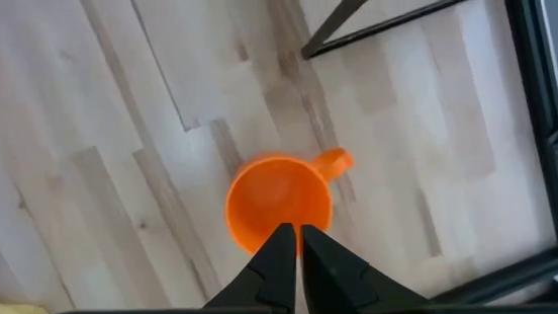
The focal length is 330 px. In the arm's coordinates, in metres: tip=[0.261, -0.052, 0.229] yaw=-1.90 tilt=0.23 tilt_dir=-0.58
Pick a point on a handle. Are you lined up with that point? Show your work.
Handle: at (334, 161)
Going straight down, the gripper lands at: (270, 168)
Offset right in the picture ~ 0.050 m
Offset up in the picture ~ 0.013 m
Picture right, in the arm's axes = (cos(yaw), sin(yaw)) = (cos(-1.90), sin(-1.90)) = (-0.323, -0.946)
Picture up, in the arm's axes = (-sin(yaw), cos(yaw)) = (0.946, -0.323)
Move = offset right * picture right + offset up * picture up = 0.050 * (-0.323, -0.946) + 0.013 * (0.946, -0.323) = (-0.004, -0.051) m
New position = tip + move = (0.261, -0.052) + (-0.004, -0.051) = (0.257, -0.103) m
Length of the move = sqrt((-0.004)**2 + (-0.051)**2) = 0.051 m
Lined up (within 0.02 m)? 0.051 >= 0.02, so no
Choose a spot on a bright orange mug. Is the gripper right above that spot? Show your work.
Bright orange mug: at (278, 192)
Going straight down, the gripper lands at: (270, 168)
Offset right in the picture ~ 0.008 m
Offset up in the picture ~ -0.026 m
Picture right, in the arm's axes = (cos(yaw), sin(yaw)) = (cos(-1.90), sin(-1.90)) = (-0.323, -0.946)
Picture up, in the arm's axes = (-sin(yaw), cos(yaw)) = (0.946, -0.323)
Move = offset right * picture right + offset up * picture up = 0.008 * (-0.323, -0.946) + (-0.026) * (0.946, -0.323) = (-0.027, 0.001) m
New position = tip + move = (0.261, -0.052) + (-0.027, 0.001) = (0.234, -0.051) m
Length of the move = sqrt((-0.027)**2 + 0.001**2) = 0.027 m
Lined up (within 0.02 m)? 0.027 >= 0.02, so no
